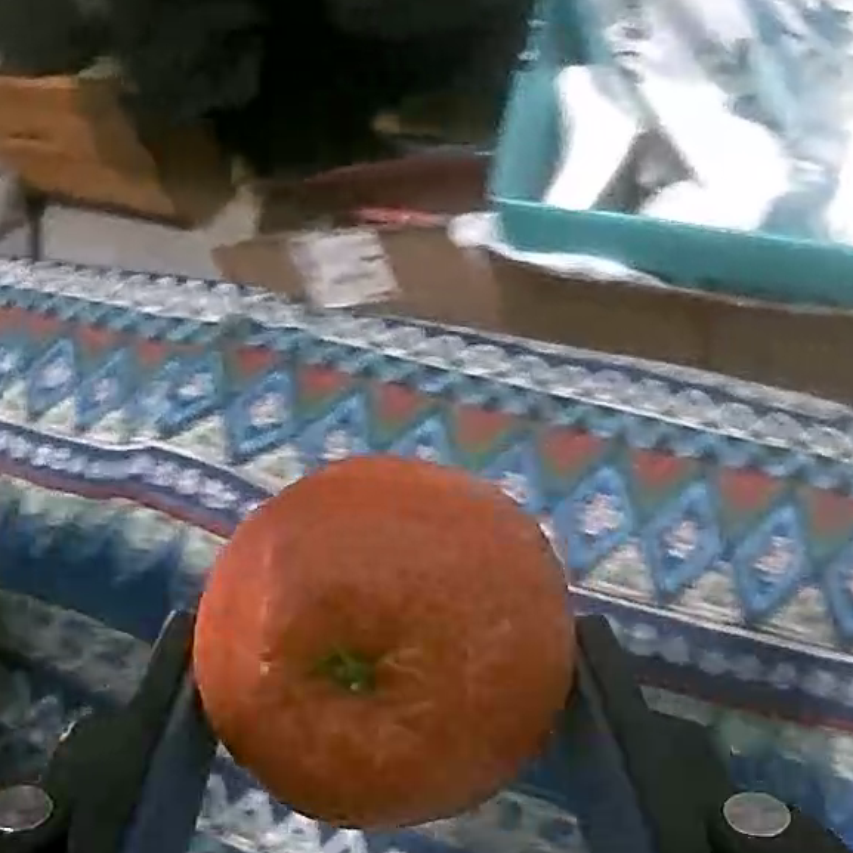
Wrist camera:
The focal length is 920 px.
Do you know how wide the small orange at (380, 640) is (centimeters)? 4.1 centimeters
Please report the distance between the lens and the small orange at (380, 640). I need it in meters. 0.090 meters
